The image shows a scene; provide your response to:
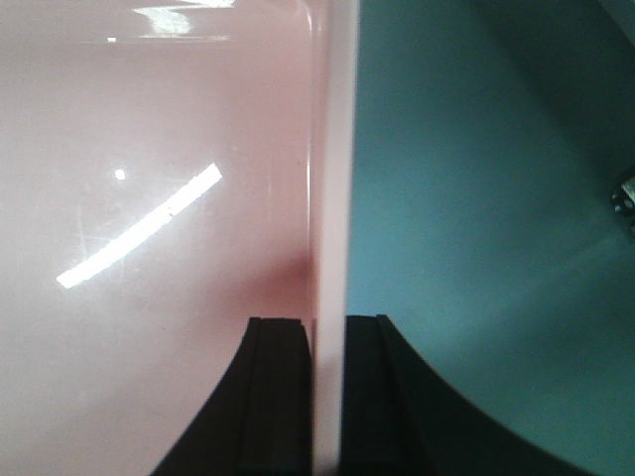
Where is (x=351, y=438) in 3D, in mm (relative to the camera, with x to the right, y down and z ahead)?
(5, 33, 74)

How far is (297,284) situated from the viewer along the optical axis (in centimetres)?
18.4

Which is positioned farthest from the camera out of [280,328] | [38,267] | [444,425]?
[38,267]

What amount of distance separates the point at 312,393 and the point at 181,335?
10.6 centimetres

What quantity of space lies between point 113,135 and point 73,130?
1.4cm

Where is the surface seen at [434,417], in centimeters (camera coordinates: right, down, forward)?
(1.8, 2.9, 7.3)

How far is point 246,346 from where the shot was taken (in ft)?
0.321

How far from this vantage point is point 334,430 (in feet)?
0.252

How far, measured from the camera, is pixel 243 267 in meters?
0.182

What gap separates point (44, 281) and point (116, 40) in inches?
3.55

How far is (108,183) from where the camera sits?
0.178m

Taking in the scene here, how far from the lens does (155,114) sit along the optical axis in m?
0.180

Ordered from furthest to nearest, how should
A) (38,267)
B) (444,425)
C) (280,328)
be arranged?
(38,267)
(280,328)
(444,425)

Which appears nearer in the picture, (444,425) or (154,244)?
(444,425)

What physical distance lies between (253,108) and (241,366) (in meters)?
0.115

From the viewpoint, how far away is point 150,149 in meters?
0.180

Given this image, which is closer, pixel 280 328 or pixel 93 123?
pixel 280 328

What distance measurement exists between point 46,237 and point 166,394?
2.78 inches

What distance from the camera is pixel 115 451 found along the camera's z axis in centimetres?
17.1

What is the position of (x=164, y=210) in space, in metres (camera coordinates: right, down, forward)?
(-0.055, -0.004, 0.179)

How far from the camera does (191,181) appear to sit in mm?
180

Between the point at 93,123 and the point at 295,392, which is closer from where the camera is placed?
the point at 295,392

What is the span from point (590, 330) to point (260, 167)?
3.301ft
